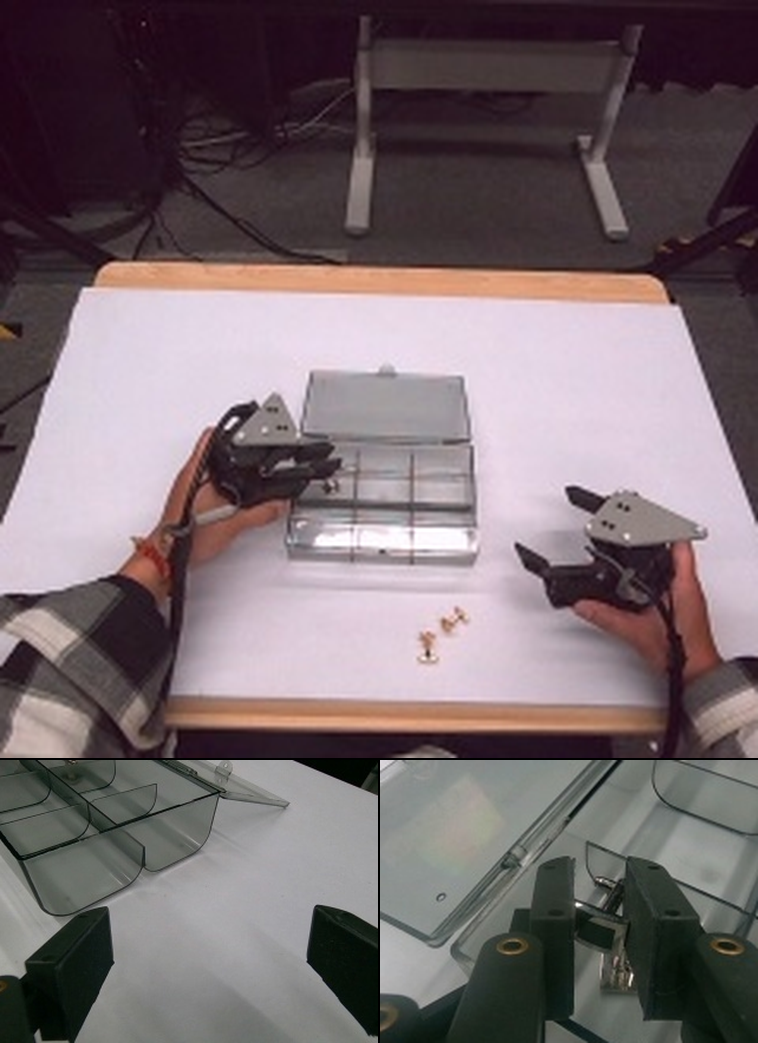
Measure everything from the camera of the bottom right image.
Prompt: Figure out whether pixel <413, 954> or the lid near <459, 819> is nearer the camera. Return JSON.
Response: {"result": "pixel <413, 954>"}

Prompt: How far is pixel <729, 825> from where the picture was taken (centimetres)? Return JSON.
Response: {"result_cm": 16.4}

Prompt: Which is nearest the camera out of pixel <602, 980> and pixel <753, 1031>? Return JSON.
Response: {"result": "pixel <753, 1031>"}

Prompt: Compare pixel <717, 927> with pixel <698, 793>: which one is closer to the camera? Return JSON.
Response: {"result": "pixel <717, 927>"}

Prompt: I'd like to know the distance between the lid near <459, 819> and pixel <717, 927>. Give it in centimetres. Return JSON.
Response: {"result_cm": 12.4}

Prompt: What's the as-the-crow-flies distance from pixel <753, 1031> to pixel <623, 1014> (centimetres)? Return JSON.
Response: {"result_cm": 7.3}

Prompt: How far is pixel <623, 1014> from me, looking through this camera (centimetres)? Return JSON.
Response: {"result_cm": 12.2}

